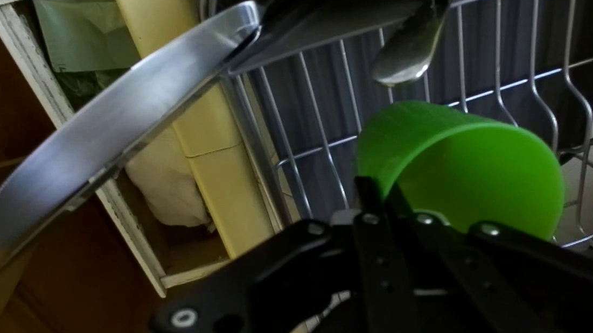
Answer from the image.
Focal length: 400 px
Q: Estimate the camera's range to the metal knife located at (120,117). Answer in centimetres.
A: 13.9
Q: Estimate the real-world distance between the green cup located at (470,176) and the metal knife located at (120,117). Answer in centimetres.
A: 16.5
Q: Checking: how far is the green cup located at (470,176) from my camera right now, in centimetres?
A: 20.1
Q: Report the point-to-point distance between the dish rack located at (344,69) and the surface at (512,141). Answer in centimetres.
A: 16.1
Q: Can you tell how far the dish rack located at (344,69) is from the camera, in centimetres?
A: 30.8
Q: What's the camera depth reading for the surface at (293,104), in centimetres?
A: 31.4
